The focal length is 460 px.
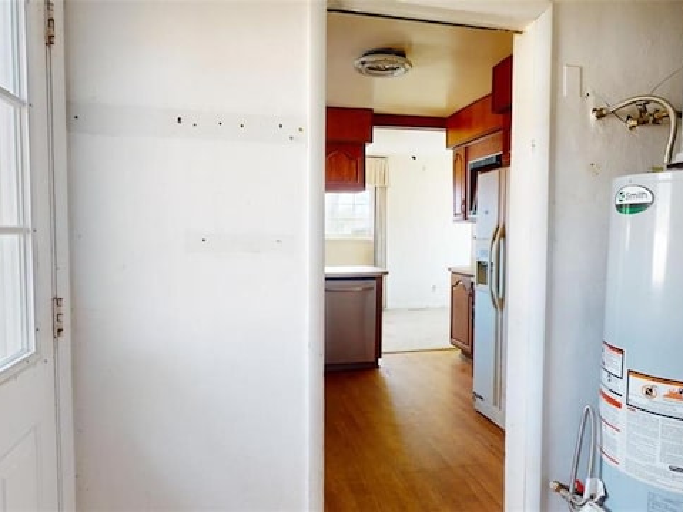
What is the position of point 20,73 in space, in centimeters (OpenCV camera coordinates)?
(-75, -43, 109)

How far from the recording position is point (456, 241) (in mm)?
7295

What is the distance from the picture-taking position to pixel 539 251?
1601mm

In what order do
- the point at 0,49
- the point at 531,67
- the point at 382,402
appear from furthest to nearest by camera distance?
the point at 382,402
the point at 531,67
the point at 0,49

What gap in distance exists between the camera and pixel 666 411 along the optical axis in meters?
1.23

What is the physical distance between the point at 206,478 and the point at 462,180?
319 centimetres

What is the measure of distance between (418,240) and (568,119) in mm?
5580

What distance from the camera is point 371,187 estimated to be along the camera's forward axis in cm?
690

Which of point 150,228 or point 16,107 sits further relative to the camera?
point 150,228

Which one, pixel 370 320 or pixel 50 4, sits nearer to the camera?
pixel 50 4

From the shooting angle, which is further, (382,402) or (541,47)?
(382,402)

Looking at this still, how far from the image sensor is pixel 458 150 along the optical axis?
3.95 m

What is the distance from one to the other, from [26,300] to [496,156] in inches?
118

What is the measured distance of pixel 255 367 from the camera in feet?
4.71

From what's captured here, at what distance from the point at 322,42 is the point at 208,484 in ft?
4.61

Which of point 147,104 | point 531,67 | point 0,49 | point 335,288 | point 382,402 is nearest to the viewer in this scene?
point 0,49

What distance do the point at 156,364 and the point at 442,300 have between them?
6.42m

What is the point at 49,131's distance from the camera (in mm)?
1195

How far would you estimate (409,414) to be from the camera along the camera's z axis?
3034 mm

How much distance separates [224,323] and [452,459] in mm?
1640

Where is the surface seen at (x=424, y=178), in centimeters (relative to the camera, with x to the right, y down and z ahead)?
(129, -120, 712)

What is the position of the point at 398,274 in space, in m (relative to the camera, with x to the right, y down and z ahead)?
(0.90, 0.29, 7.18)

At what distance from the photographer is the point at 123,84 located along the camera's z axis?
132 cm
